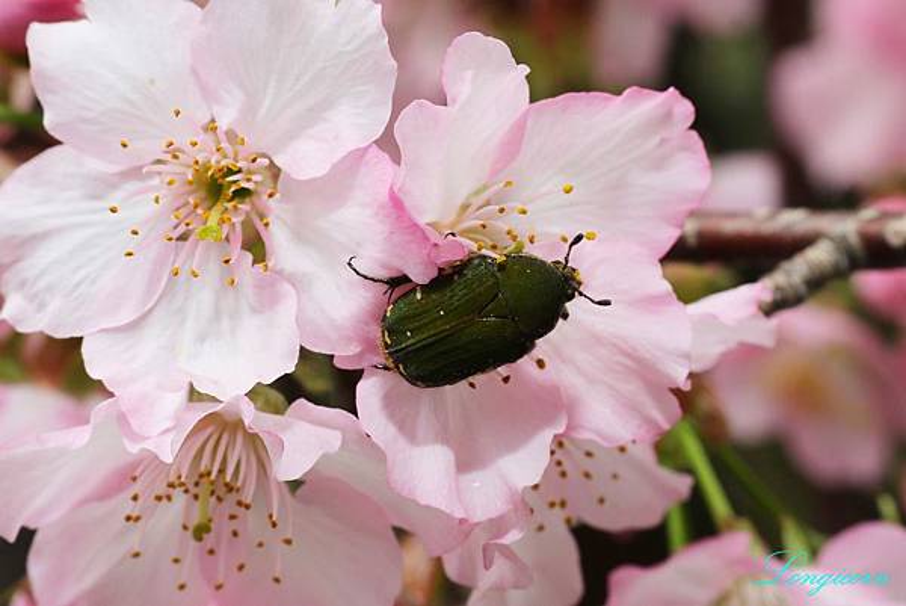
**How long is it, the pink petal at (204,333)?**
1.5 cm.

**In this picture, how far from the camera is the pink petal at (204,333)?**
13.7 cm.

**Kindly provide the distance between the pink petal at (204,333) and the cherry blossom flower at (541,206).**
2.5 cm.

